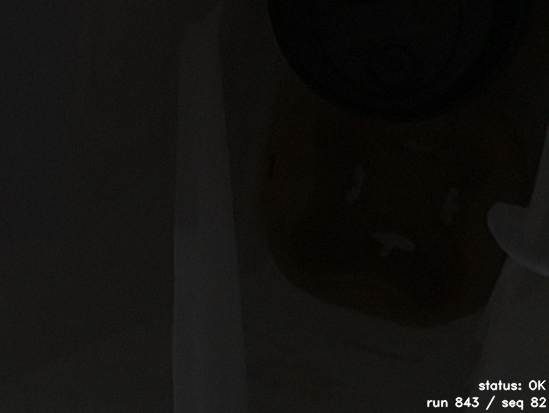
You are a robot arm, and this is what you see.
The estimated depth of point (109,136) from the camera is 24.7 centimeters.
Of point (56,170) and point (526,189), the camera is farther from point (526,189).
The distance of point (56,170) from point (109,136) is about 2.8 centimeters.
